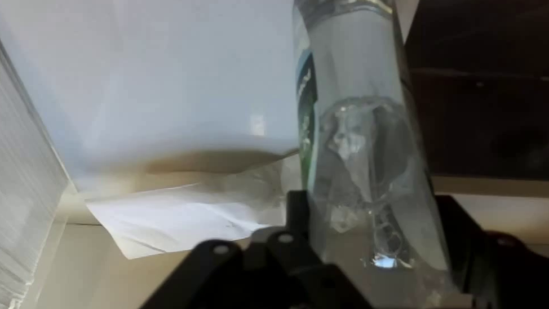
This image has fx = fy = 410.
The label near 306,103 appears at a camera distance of 17.5 centimeters.
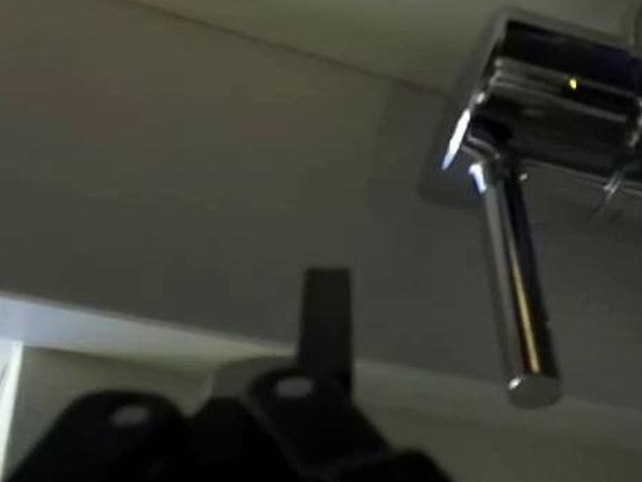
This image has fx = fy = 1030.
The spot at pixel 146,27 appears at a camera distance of 28.6 centimeters.
